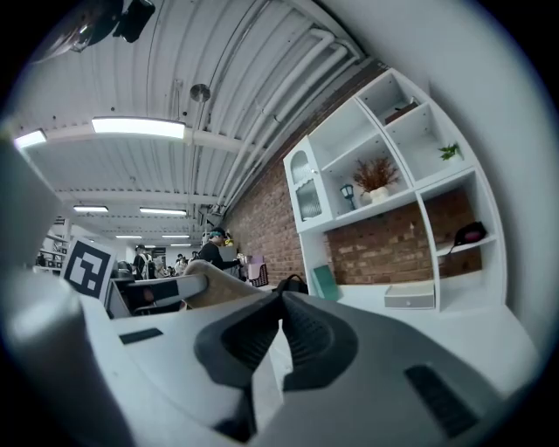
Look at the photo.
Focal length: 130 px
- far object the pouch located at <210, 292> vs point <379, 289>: Point <379, 289>
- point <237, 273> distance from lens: 2.6 m
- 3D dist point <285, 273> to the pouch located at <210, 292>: 1.4 m
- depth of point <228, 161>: 2.2 m
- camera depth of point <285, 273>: 1.5 m
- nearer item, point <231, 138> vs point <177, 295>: Point <177, 295>
